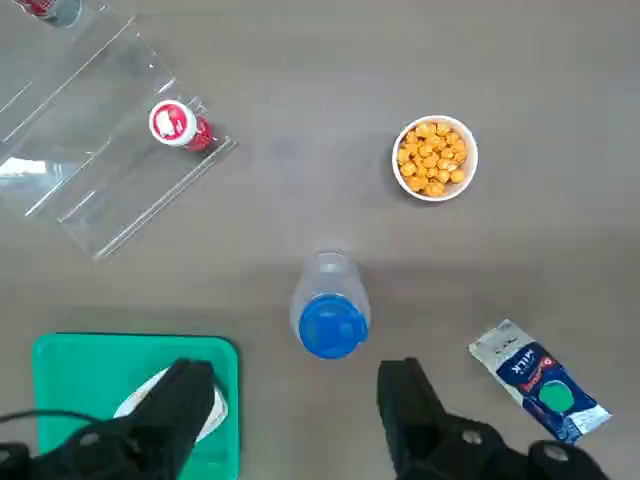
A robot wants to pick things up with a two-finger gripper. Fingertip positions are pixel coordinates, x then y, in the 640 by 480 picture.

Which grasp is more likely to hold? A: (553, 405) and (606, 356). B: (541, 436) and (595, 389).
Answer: B

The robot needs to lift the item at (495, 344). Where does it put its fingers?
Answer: [[524, 419], [577, 371]]

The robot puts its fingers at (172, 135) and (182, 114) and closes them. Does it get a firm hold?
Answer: No

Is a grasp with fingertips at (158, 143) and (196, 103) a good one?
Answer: Yes

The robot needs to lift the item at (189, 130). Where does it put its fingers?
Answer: [[170, 152], [190, 100]]

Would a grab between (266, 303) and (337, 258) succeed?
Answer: No

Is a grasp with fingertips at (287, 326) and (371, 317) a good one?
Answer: Yes

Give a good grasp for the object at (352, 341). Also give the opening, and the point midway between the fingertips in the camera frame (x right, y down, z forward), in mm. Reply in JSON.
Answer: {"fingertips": [[286, 316], [372, 317]], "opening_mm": 90, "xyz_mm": [7, 76, 406]}

